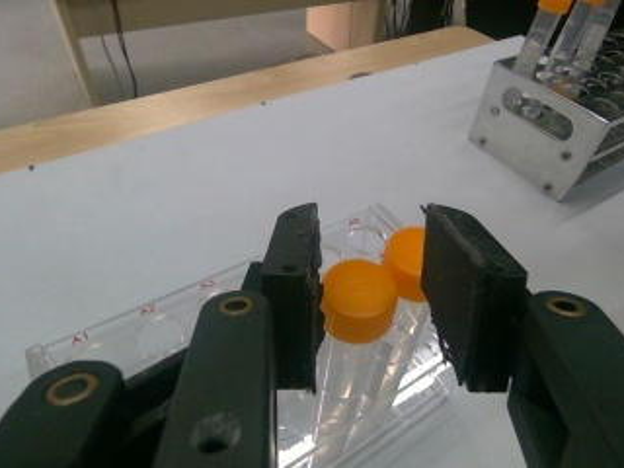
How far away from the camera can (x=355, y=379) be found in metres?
0.133

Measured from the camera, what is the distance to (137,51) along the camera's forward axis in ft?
6.665

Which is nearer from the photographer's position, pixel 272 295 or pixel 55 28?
pixel 272 295

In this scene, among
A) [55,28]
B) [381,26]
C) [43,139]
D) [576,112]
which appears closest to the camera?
[576,112]

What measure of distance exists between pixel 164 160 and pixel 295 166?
0.340 feet

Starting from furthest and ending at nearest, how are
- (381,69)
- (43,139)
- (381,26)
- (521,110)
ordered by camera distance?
(381,26), (381,69), (43,139), (521,110)

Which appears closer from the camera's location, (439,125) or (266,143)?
(266,143)

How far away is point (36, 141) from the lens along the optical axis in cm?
38.5

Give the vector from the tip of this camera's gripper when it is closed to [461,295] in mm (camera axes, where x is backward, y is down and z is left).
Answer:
(30, 10, -15)

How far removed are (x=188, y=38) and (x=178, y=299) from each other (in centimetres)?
231.8

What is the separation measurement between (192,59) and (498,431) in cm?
212.6

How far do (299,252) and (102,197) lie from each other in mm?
270

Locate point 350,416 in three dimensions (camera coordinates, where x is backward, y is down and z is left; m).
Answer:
(-0.158, 0.069, -0.014)

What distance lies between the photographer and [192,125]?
14.82 inches

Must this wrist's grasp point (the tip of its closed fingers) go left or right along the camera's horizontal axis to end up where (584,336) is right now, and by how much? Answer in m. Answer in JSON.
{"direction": "right", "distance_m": 0.026}

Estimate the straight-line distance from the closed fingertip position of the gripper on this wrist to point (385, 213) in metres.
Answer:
0.094

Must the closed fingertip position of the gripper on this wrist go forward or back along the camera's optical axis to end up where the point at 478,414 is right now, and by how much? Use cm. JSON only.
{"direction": "forward", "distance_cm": 9.8}

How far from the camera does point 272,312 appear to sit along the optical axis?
2.82 inches

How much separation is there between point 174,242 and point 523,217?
0.826 feet

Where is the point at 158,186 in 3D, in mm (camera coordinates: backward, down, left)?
(-319, -36, 114)

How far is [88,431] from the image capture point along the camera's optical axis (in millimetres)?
51

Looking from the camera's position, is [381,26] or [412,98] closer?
[412,98]

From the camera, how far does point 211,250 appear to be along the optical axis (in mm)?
278

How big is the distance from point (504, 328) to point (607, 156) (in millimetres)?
315

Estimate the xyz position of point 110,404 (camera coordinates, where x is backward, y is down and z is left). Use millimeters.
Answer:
(-56, 22, 26)

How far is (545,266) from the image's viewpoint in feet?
0.917

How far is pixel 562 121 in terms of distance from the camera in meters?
0.299
